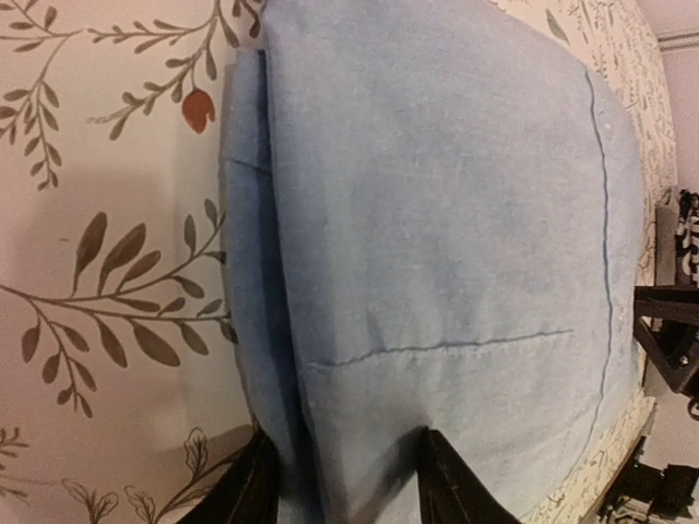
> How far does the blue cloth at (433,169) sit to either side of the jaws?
Right 2.6 centimetres
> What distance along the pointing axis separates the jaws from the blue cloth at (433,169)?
4.8 centimetres
